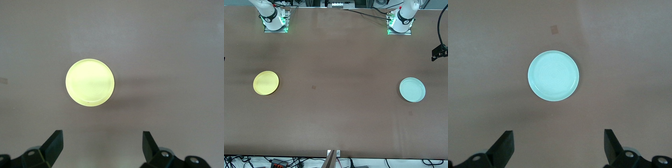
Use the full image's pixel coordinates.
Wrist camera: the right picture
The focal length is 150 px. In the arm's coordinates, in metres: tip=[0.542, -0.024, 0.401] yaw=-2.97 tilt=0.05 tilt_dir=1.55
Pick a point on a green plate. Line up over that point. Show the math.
Green plate: pixel (554, 76)
Going straight down, the gripper lands at: (567, 76)
Gap right in the picture ≈ -0.051 m
Gap up in the picture ≈ 0.003 m
Picture right, in the arm's axes = (cos(yaw), sin(yaw)) = (cos(-2.97), sin(-2.97)) = (-0.985, -0.171)
Picture up, in the arm's axes = (-sin(yaw), cos(yaw)) = (0.171, -0.985)
Move = gap right × picture right + gap up × picture up = -0.051 × (-0.985, -0.171) + 0.003 × (0.171, -0.985) = (0.051, 0.006) m
Goal = tip + move = (0.542, -0.024) + (0.051, 0.006) = (0.593, -0.018) m
Distance to move = √(0.051² + 0.006²) = 0.051 m
Lined up before the move (within 0.02 m)? 0.051 ≥ 0.02, so no
